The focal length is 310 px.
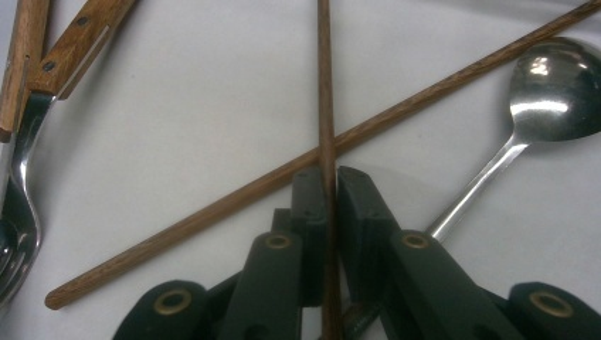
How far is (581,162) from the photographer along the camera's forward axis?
10.5 centimetres

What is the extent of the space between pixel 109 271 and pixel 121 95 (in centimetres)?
7.9

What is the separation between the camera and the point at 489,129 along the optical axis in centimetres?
11.3

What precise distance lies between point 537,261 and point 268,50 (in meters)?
0.130

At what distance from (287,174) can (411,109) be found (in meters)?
0.054

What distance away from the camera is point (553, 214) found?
102 mm

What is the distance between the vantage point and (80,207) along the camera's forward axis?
0.422 feet

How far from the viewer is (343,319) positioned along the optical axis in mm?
84

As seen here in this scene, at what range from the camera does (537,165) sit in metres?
0.107

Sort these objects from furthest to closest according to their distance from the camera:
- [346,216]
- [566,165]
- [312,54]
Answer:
[312,54] > [566,165] > [346,216]

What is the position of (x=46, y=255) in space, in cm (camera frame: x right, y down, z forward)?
(-10.3, 3.5, 12.4)

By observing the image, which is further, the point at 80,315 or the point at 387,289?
the point at 80,315

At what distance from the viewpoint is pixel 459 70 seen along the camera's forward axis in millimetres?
122

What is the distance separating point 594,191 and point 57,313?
19.6 centimetres

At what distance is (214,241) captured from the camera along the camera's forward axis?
116 millimetres

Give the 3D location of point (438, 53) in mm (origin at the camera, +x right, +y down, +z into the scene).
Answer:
(57, -48, 126)

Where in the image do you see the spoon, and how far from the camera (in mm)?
[553, 91], 107 mm

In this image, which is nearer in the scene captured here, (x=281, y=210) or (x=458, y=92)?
(x=281, y=210)
